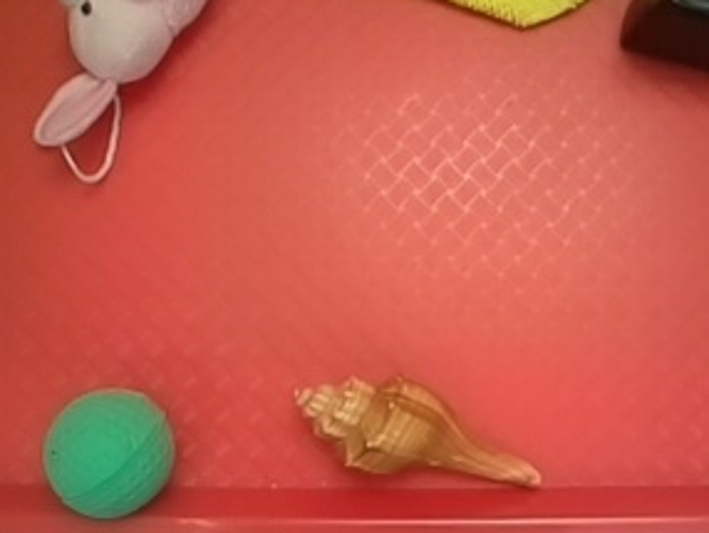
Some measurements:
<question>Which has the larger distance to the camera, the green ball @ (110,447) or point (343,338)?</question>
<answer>point (343,338)</answer>
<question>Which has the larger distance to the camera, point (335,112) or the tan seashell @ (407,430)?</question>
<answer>point (335,112)</answer>
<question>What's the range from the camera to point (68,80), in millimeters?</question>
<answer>309 mm</answer>
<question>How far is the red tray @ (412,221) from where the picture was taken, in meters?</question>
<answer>0.292 m</answer>
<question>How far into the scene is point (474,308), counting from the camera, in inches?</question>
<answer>11.3 in</answer>
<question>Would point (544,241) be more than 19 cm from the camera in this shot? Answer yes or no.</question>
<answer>yes</answer>
